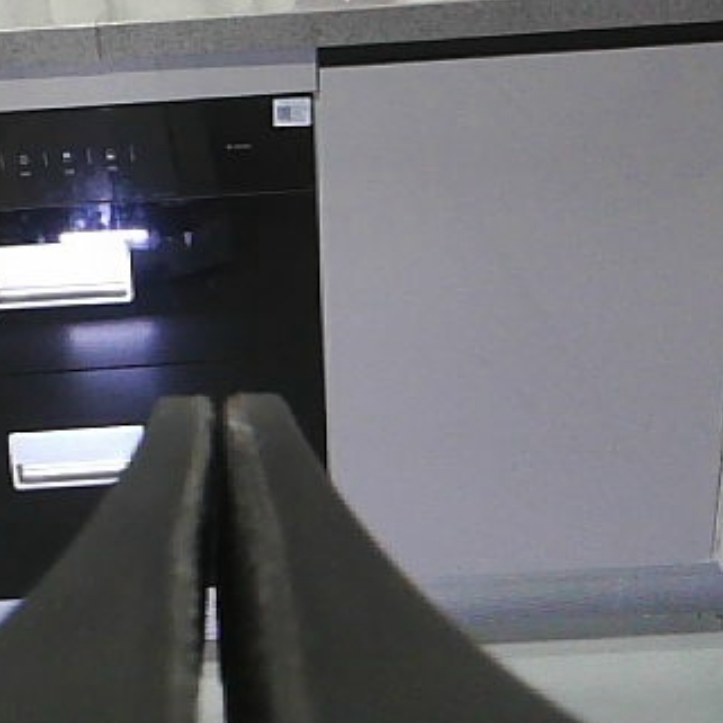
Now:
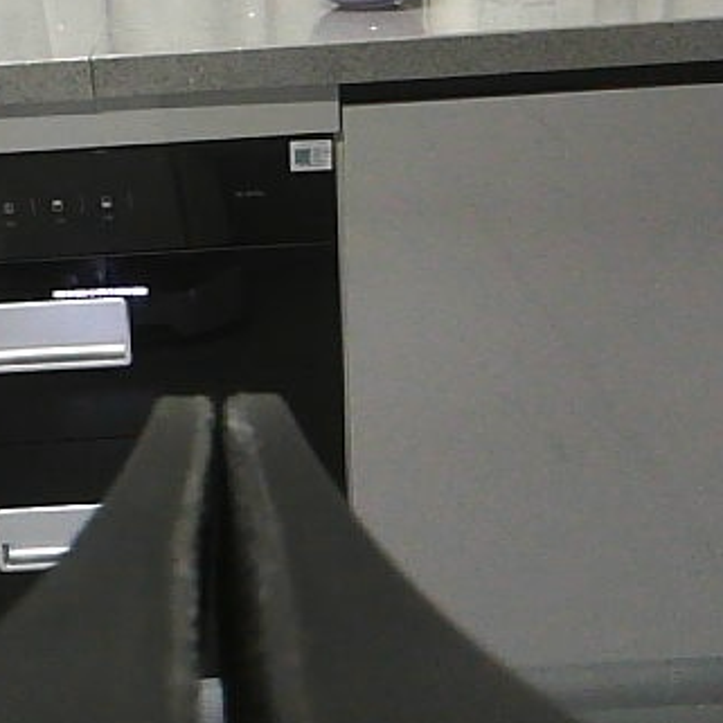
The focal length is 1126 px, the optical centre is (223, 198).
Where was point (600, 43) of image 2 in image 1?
[544, 11]
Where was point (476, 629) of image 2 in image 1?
[442, 542]
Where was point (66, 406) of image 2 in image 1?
[74, 339]
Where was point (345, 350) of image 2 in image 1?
[323, 287]
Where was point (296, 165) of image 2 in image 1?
[278, 121]
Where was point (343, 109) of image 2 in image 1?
[320, 70]
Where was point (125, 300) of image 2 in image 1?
[126, 243]
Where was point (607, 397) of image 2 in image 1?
[555, 328]
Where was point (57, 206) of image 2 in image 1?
[66, 158]
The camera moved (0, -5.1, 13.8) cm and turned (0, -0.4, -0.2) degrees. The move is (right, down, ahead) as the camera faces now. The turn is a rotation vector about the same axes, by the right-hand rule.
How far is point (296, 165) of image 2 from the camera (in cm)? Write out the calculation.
In image 1: (278, 121)
Lens distortion: small
Without the rotation = (278, 121) rotated by (0, 0.4, 0.2) degrees = (286, 121)
Parallax in y = 121 - 165 = -44 px
Pixels from centre = 121 - 198 = -77 px
Depth = (focal length * move down - pixels from centre * move ahead) / parallax = (1126 * (-5.1) - (-77) * 13.8) / (-44) = (-5742.6 - (-1062.6)) / (-44) = -4680 / (-44) = 106.4 cm
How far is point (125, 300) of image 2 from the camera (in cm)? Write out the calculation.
In image 1: (126, 243)
Lens distortion: small
Without the rotation = (126, 243) rotated by (0, 0.4, 0.2) degrees = (134, 243)
Parallax in y = 243 - 300 = -57 px
Pixels from centre = 243 - 198 = 45 px
Depth = (focal length * move down - pixels from centre * move ahead) / parallax = (1126 * (-5.1) - 45 * 13.8) / (-57) = (-5742.6 - 621) / (-57) = -6363.6 / (-57) = 111.6 cm
